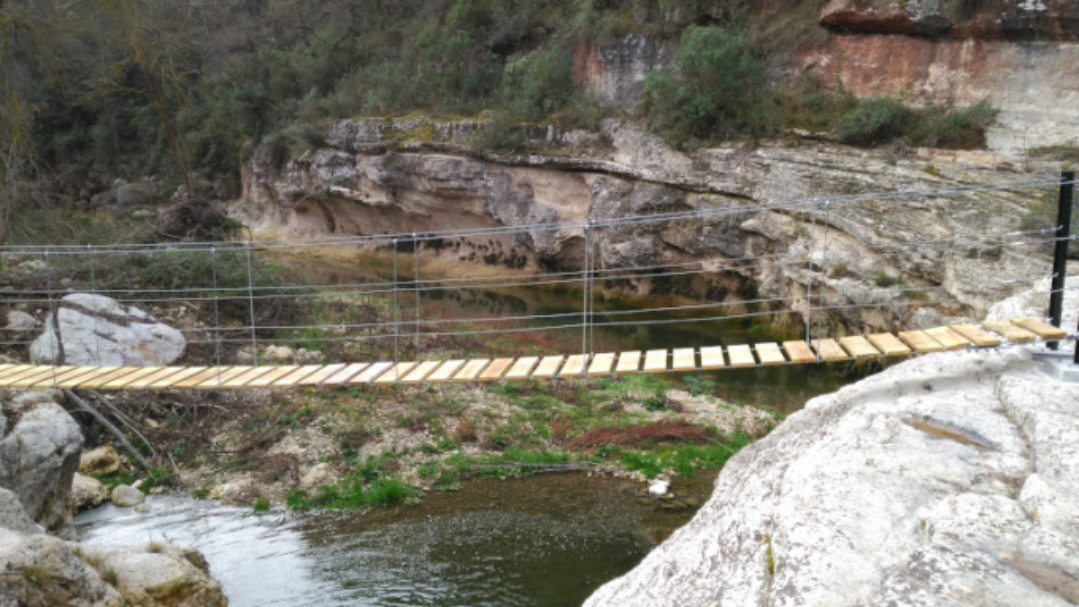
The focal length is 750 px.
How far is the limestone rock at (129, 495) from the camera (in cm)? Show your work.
Endpoints: (110, 495), (145, 495)
Physical size ≈ 35.6 cm
Size in the image = 145 - 110 = 35 px
Distance from the camera = focal length × physical size / size in the image = 750 × 35.6 / 35 = 762.9 cm
